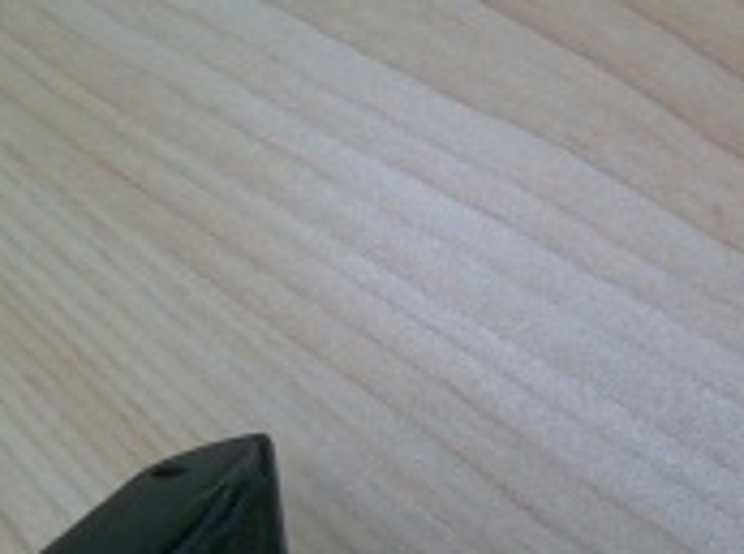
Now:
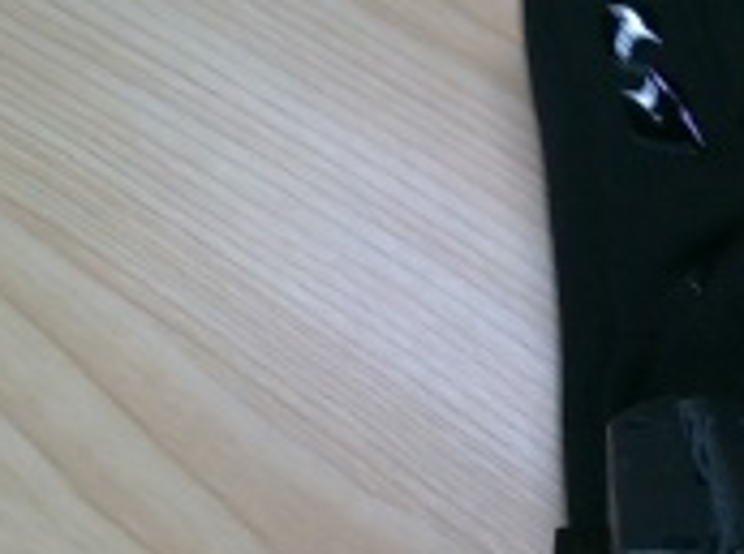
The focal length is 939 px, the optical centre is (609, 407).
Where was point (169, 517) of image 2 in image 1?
out of view
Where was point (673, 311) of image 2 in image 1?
out of view
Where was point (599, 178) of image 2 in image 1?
out of view
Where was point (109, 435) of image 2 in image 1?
[725, 93]
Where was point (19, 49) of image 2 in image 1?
out of view
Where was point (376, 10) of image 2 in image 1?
out of view
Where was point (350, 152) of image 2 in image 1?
out of view
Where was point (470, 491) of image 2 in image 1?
out of view
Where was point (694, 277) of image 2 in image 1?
out of view
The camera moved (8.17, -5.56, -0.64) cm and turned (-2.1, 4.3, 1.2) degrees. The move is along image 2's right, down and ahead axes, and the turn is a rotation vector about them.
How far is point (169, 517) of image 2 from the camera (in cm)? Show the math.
In image 1: out of view, so can't triangulate
Estimated depth ≈ 13.7 cm
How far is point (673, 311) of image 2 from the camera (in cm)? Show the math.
In image 1: out of view, so can't triangulate
Estimated depth ≈ 14.0 cm
